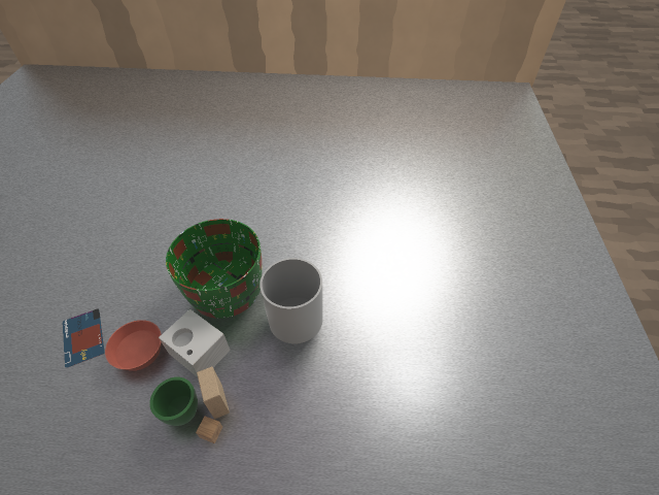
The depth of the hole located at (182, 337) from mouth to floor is 1.2 centimeters.
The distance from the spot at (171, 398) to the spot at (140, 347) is 10.2 centimeters.
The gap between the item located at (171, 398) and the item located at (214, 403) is 1.0 centimeters.
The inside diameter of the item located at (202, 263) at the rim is 13.5 centimeters.
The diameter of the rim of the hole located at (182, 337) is 2.9 centimeters.
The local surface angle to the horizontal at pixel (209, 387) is 0 degrees.
